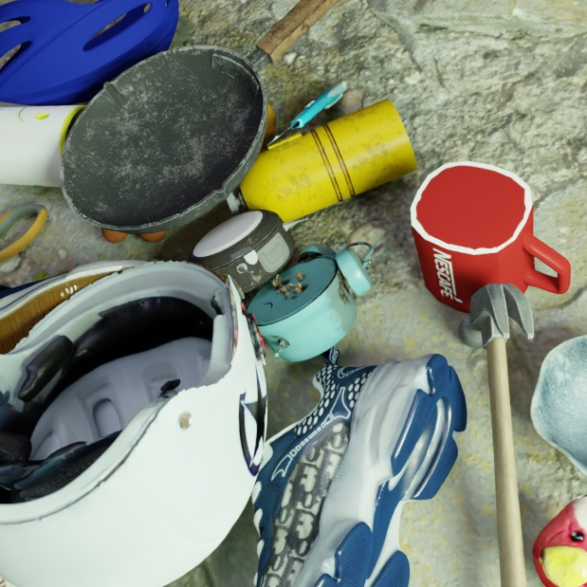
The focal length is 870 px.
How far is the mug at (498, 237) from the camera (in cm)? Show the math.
Endpoints: (419, 264), (570, 264)
Physical span ≈ 11.6 cm
Span in the image = 570 - 419 = 151 px
Depth = focal length * physical span / span in the image = 870 * 11.6 / 151 = 66.8 cm
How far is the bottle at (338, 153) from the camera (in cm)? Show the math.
Endpoints: (241, 200), (406, 130)
Physical span ≈ 15.9 cm
Span in the image = sqrt((406 - 241)^2 + (200 - 130)^2) = 179 px
Depth = focal length * physical span / span in the image = 870 * 15.9 / 179 = 77.3 cm
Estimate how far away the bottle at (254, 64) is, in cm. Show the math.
Endpoints: (173, 48), (265, 145)
Physical span ≈ 13.3 cm
Span in the image = sqrt((265 - 173)^2 + (145 - 48)^2) = 134 px
Depth = focal length * physical span / span in the image = 870 * 13.3 / 134 = 86.4 cm
